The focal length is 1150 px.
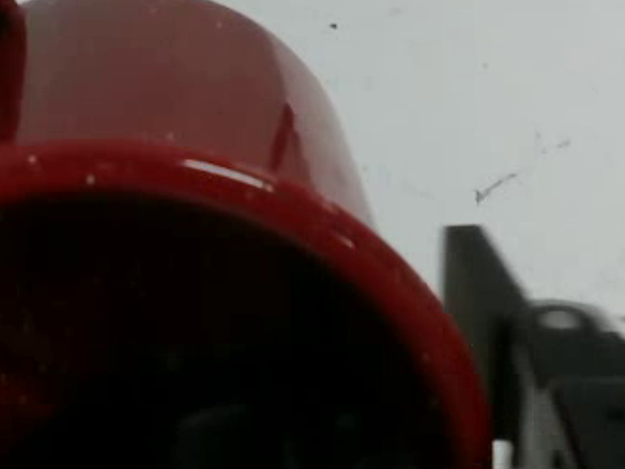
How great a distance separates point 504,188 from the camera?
45.6 centimetres

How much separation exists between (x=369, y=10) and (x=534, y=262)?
0.431 feet

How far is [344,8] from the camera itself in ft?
1.614

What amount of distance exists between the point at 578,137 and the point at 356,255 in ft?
1.169

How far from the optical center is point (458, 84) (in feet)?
1.570

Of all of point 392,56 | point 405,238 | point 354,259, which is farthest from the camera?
point 392,56

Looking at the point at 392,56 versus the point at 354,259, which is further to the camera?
the point at 392,56

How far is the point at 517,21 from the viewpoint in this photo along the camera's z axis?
0.499 meters

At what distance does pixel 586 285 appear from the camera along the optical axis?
1.441 feet

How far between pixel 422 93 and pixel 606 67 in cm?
7.9

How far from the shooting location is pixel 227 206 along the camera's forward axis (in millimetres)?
125

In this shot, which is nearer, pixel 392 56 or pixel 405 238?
pixel 405 238

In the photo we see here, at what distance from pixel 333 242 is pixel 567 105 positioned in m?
0.366

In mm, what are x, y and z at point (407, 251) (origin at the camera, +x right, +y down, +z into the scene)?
(35, 6, 438)

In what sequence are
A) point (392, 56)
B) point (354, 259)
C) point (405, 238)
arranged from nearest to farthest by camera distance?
point (354, 259) → point (405, 238) → point (392, 56)

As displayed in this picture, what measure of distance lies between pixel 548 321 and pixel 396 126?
0.314 metres

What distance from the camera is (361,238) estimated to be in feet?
0.435

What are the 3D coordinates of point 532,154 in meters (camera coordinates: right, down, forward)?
(0.087, -0.032, 0.465)

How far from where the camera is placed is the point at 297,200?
12.9 cm

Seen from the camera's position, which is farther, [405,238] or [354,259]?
[405,238]

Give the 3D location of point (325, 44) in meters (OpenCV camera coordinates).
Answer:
(0.006, -0.080, 0.481)

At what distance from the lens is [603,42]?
49.8 cm
